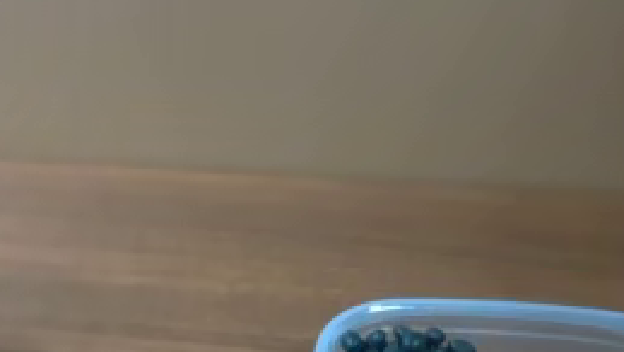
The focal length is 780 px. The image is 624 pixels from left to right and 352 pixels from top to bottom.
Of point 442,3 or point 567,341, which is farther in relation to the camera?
point 442,3

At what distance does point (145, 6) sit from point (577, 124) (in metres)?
0.341

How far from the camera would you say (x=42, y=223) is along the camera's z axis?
0.544 meters

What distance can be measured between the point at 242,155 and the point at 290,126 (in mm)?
47

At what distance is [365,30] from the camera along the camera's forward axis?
58.8cm

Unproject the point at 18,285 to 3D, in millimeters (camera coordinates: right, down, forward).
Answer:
(-180, 67, 468)

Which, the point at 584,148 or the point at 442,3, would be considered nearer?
the point at 442,3

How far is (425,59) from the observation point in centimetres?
59.5

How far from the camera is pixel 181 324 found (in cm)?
44.2

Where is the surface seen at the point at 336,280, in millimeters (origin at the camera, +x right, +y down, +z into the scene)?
(15, 66, 491)

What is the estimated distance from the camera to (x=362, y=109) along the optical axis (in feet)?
2.016

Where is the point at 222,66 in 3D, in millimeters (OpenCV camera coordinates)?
(-70, -84, 606)

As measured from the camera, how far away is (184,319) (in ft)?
1.466

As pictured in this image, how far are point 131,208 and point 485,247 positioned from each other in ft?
0.833

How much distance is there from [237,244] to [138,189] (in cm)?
11.6

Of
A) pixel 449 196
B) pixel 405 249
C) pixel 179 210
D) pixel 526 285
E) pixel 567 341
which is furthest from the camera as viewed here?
pixel 449 196

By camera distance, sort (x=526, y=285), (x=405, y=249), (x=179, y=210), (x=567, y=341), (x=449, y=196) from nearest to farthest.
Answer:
(x=567, y=341) < (x=526, y=285) < (x=405, y=249) < (x=179, y=210) < (x=449, y=196)

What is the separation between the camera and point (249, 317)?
450 millimetres

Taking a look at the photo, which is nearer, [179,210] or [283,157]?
[179,210]

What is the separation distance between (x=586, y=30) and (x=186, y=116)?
308 mm

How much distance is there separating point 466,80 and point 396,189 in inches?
3.87

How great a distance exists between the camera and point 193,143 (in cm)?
63.3

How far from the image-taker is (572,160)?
2.040 feet
